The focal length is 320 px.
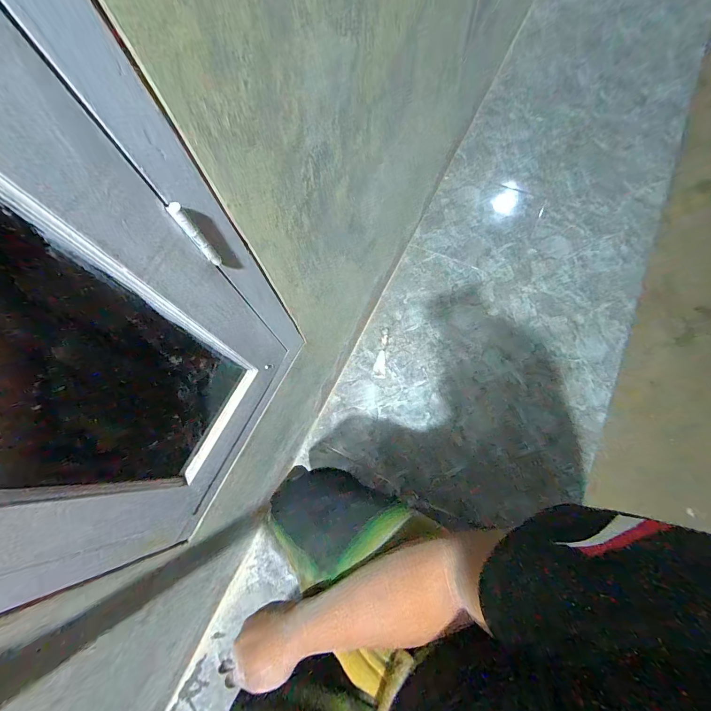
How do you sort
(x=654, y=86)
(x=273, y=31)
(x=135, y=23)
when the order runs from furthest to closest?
(x=654, y=86), (x=273, y=31), (x=135, y=23)

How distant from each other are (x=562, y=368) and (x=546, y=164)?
3.092ft

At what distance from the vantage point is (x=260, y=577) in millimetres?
938

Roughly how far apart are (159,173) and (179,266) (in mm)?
82

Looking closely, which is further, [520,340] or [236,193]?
[520,340]

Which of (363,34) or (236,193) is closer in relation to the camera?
(236,193)

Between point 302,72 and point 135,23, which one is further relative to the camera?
point 302,72

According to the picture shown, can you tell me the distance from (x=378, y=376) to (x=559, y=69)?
6.506 ft

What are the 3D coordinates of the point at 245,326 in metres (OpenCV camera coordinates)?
(-0.157, -0.042, 0.454)

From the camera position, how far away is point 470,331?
110.2cm

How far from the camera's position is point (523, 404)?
1018 millimetres

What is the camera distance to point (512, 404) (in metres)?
1.02

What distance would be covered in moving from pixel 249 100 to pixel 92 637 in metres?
0.70

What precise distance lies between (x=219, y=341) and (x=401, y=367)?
29.60 inches

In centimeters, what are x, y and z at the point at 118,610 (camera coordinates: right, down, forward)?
(-35.2, 37.8, 47.3)

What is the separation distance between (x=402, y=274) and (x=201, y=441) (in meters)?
0.94

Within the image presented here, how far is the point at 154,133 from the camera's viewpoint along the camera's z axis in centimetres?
23.8

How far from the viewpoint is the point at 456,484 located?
95.1 centimetres

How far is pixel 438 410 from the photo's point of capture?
3.366 feet

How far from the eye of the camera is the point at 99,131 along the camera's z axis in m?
0.21

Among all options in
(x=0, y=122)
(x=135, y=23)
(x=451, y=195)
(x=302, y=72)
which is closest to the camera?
(x=0, y=122)

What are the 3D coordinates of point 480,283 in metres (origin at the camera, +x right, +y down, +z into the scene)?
(0.458, -0.263, 1.170)

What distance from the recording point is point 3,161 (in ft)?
0.57
